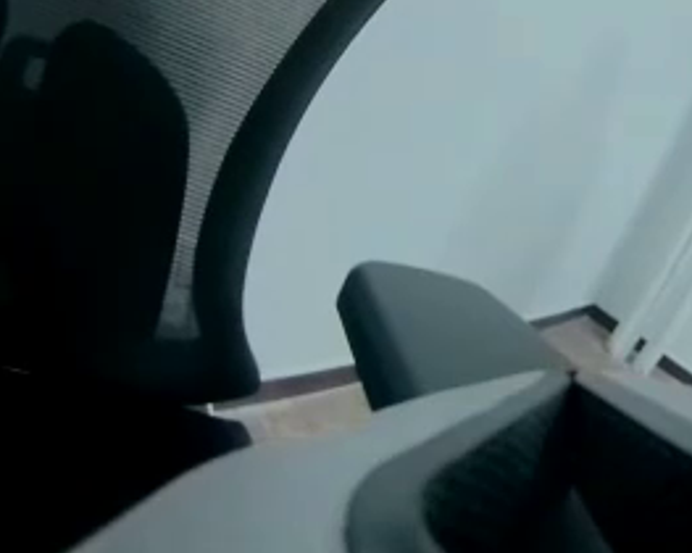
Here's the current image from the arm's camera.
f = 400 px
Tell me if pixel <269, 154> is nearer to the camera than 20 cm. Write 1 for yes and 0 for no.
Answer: 0
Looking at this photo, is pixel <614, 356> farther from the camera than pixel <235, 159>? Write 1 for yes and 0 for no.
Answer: 1
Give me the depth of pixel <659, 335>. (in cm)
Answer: 155
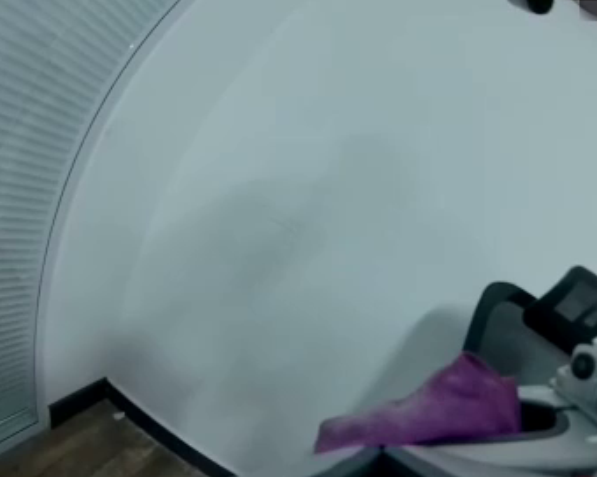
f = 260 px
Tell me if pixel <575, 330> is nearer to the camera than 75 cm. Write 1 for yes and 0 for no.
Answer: 1
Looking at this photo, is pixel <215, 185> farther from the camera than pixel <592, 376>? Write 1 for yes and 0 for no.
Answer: 1
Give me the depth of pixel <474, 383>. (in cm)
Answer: 12
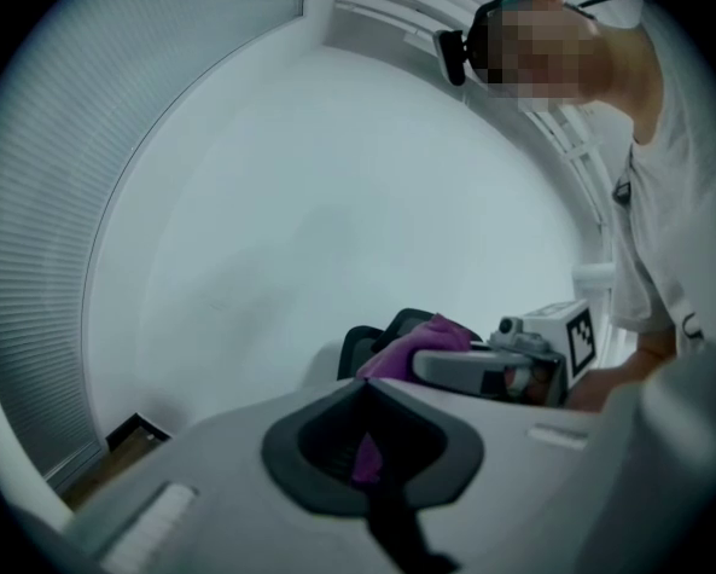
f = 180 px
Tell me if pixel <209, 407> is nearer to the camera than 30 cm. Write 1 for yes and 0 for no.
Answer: 0
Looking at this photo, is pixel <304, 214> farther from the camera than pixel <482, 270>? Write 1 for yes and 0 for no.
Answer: 0
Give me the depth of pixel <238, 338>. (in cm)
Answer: 62
